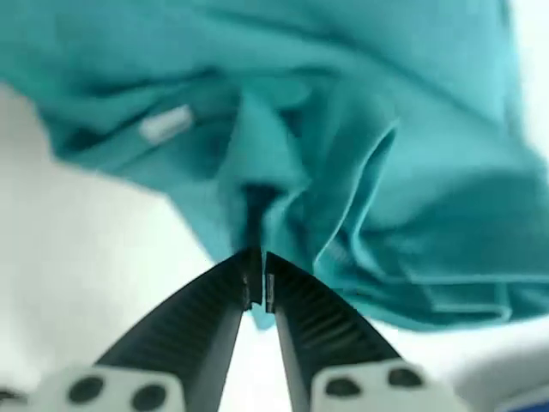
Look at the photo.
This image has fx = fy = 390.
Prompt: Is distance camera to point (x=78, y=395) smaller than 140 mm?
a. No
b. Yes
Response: b. Yes

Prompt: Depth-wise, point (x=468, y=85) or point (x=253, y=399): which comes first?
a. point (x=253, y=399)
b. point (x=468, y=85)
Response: b. point (x=468, y=85)

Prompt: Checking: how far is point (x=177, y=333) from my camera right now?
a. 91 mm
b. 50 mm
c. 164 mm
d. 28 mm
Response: a. 91 mm

